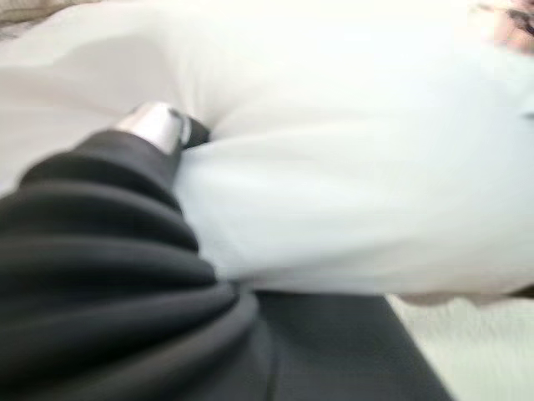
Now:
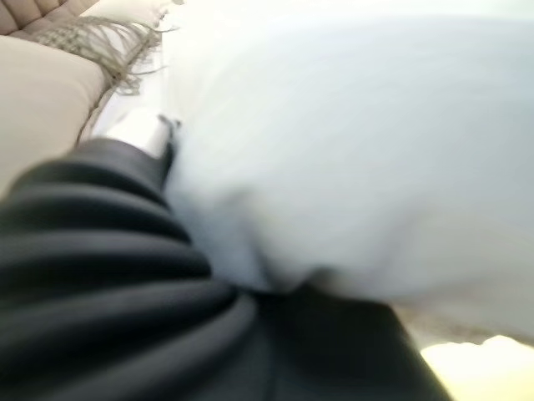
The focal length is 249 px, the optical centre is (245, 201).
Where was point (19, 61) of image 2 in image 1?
out of view
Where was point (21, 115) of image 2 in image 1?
out of view
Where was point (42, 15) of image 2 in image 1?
out of view
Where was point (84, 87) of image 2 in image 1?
out of view
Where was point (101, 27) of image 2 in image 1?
out of view
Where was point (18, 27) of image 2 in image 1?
out of view
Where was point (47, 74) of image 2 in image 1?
out of view
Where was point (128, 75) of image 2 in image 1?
out of view
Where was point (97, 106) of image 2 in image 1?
out of view
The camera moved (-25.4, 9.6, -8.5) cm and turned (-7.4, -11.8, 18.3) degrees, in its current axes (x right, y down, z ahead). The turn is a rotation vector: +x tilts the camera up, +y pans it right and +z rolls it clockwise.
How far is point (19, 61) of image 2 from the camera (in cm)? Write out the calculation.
In image 1: out of view, so can't triangulate
Depth ≈ 64.2 cm
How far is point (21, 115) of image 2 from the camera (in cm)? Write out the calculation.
In image 1: out of view, so can't triangulate
Depth ≈ 54.0 cm
